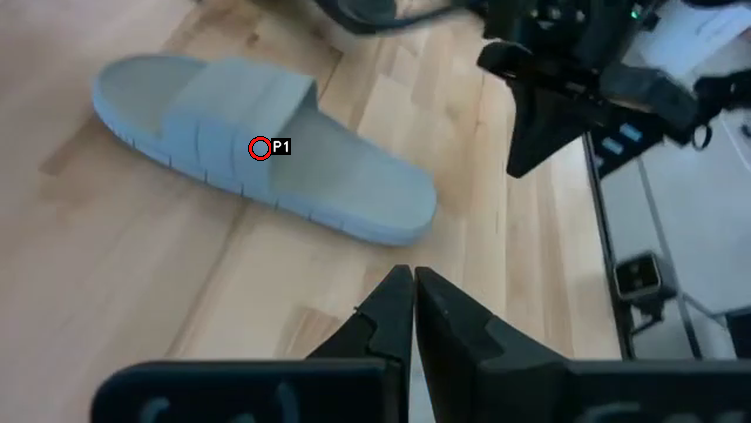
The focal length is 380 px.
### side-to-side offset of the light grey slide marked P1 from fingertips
left by 8.8cm

